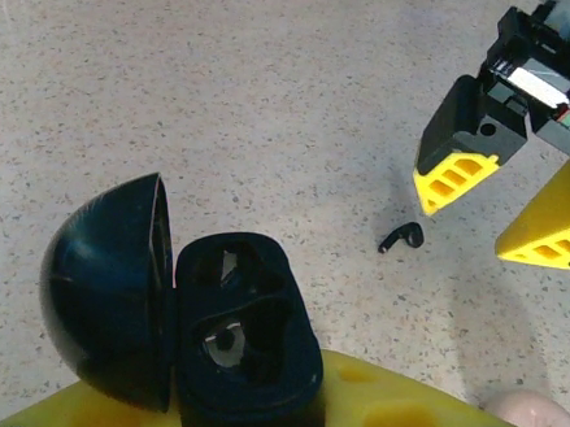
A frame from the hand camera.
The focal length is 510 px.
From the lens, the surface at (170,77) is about 39.0cm away.
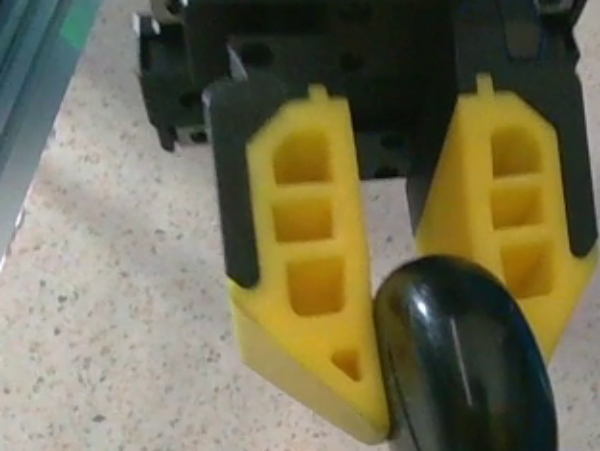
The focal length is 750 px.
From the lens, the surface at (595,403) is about 39.3cm away.
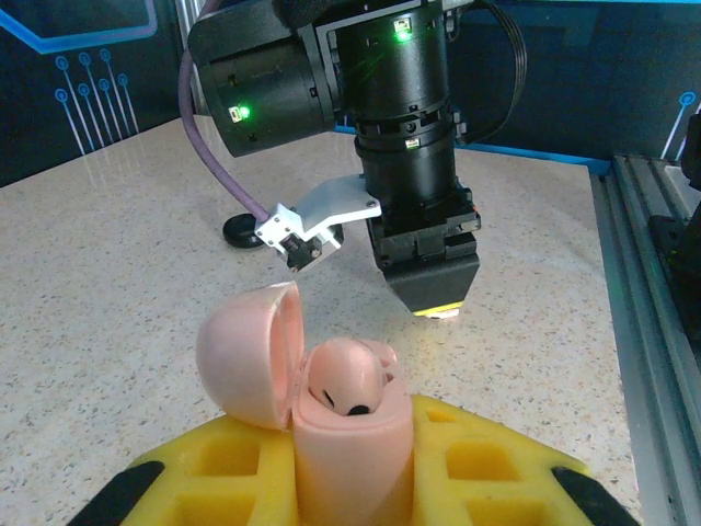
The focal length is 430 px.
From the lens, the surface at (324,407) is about 6.8cm away.
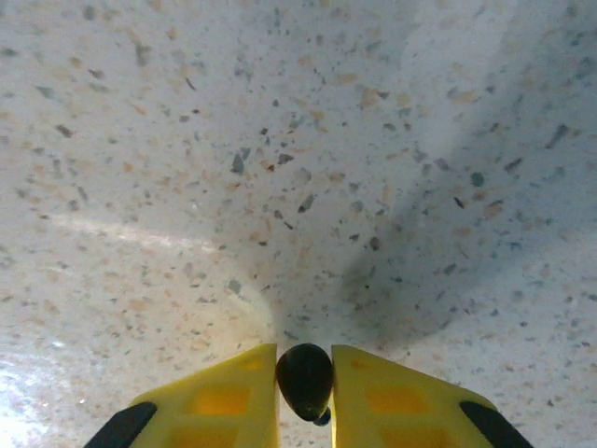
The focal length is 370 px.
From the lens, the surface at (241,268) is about 8.6cm away.
